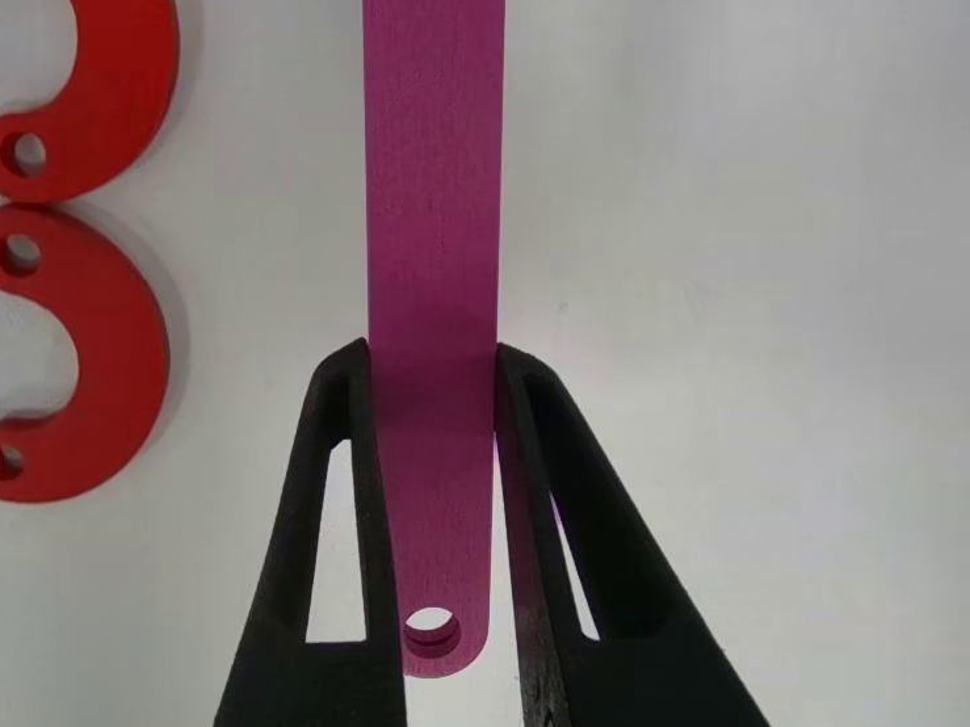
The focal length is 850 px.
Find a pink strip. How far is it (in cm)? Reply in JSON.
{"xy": [431, 315], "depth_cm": 12.1}
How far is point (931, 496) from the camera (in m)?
0.232
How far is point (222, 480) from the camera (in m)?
0.217
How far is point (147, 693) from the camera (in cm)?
23.5
